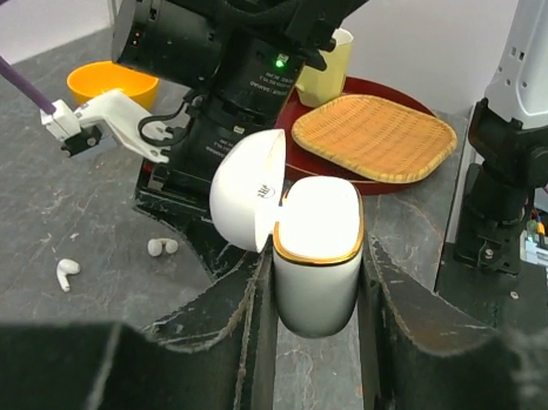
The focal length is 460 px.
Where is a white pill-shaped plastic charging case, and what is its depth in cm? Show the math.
Location: (316, 223)
Endpoints: (238, 142), (354, 305)
Apparent size = √((354 - 238)² + (305 - 142)²) = 200 px
Physical size ≈ 5.2 cm
Depth = focal length × physical size / apparent size = 460 × 5.2 / 200 = 12.0 cm
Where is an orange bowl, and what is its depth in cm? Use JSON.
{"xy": [95, 79], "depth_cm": 62.5}
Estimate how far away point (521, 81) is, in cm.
43.1
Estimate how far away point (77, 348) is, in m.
0.033
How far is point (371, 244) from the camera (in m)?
0.130
